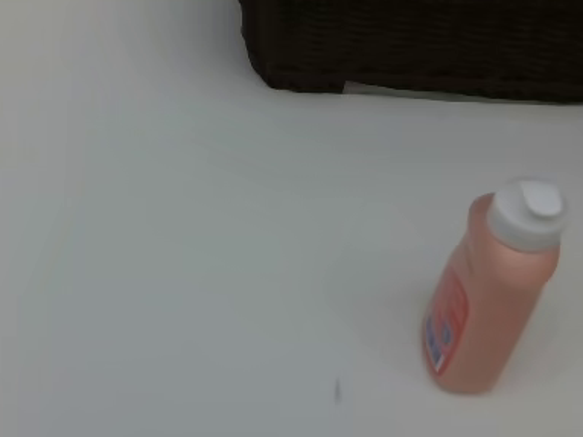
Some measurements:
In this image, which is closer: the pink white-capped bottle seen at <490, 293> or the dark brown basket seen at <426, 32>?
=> The pink white-capped bottle.
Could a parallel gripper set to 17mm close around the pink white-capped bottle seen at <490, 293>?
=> No.
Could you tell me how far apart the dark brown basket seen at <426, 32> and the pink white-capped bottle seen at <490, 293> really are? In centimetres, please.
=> 18.5cm.
